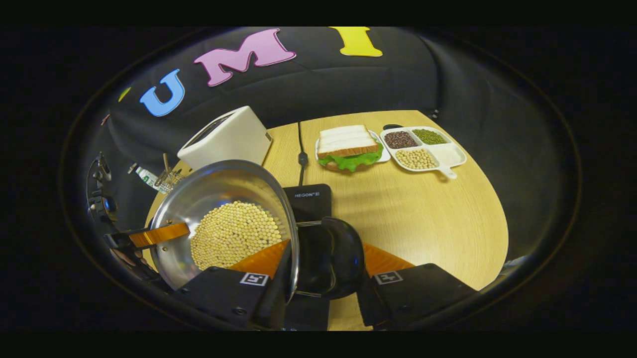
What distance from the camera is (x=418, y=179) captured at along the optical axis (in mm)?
194

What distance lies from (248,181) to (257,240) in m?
0.090

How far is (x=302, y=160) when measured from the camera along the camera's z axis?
0.259 meters

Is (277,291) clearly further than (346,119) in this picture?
No

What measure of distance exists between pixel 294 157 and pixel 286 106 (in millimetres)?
385

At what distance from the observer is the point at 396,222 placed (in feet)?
0.548

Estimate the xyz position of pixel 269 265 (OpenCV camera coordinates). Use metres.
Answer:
(-0.035, 0.060, 0.090)

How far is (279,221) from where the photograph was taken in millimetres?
179

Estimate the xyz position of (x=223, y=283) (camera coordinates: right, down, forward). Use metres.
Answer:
(-0.052, 0.057, 0.051)

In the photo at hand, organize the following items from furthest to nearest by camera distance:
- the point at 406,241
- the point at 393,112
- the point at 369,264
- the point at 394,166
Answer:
1. the point at 393,112
2. the point at 394,166
3. the point at 406,241
4. the point at 369,264

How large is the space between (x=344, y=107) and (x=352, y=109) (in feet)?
0.111

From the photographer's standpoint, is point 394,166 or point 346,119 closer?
point 394,166

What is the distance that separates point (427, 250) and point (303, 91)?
64.2 cm

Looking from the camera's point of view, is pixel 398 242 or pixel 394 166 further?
pixel 394 166

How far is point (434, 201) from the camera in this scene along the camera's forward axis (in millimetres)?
166

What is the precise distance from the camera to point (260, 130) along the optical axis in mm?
307

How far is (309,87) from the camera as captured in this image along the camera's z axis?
0.437m

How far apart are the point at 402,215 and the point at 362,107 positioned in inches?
21.57

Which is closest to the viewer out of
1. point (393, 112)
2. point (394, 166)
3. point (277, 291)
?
point (277, 291)

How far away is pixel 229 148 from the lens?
0.717ft

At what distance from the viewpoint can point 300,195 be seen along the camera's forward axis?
0.608ft

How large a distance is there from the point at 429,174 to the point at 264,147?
13.52 inches

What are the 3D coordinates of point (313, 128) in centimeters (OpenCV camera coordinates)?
(-1.4, -17.9, 35.0)
